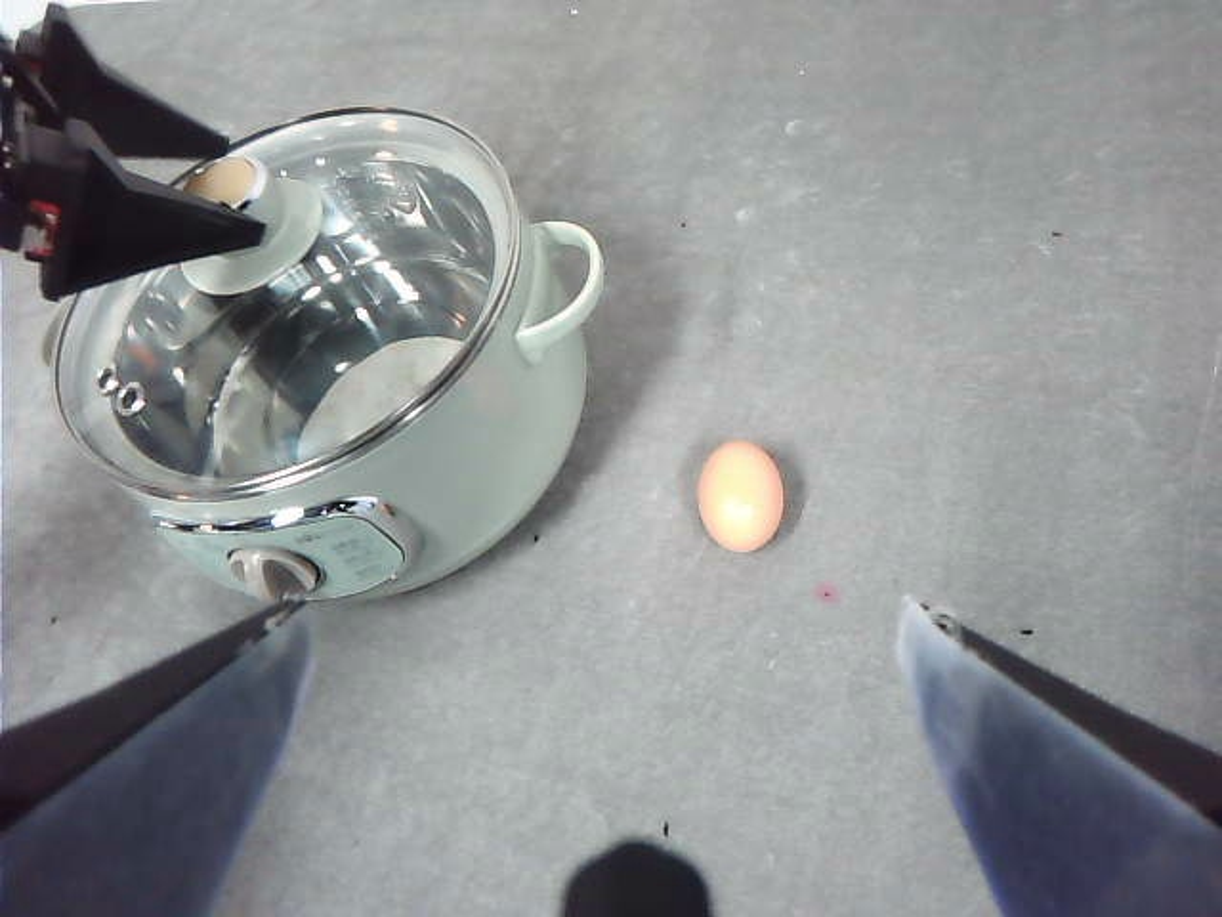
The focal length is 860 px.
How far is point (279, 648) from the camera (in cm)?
11.4
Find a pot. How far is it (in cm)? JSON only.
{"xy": [480, 449], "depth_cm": 39.7}
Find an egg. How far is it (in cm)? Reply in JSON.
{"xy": [743, 493], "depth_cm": 41.7}
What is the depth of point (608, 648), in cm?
43.0
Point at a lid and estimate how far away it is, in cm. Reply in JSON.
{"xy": [392, 251], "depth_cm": 48.0}
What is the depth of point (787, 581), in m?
0.427
